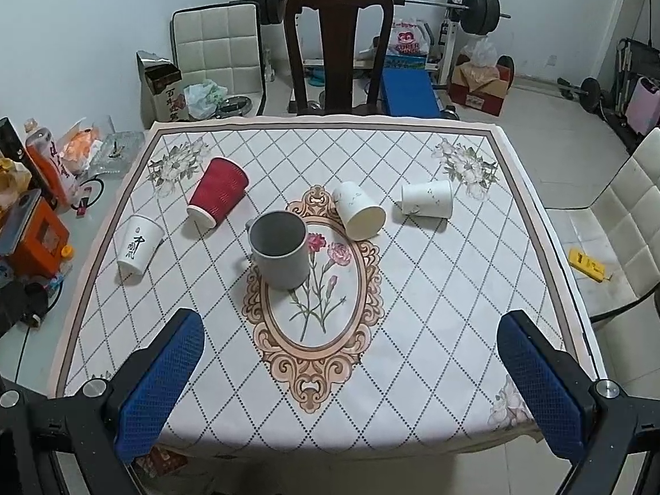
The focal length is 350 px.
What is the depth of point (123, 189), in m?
0.68
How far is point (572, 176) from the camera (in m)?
1.91
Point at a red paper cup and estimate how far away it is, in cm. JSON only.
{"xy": [223, 185], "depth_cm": 60.8}
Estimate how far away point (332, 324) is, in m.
0.51
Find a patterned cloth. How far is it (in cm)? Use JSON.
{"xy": [379, 356], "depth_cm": 48.3}
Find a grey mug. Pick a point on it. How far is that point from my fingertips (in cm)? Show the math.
Where the fingertips would meet: at (352, 307), depth ≈ 12.9 cm
Grey mug: at (277, 234), depth ≈ 52.5 cm
Forward = object depth - fingertip depth = 52.5 - 12.9 = 39.6 cm
Right of the fingertips ≈ -11.0 cm
Down from the fingertips ≈ -0.1 cm
Straight-line distance = √(forward² + right² + down²) = √(39.6² + (-11.0)² + (-0.1)²) = 41.1 cm
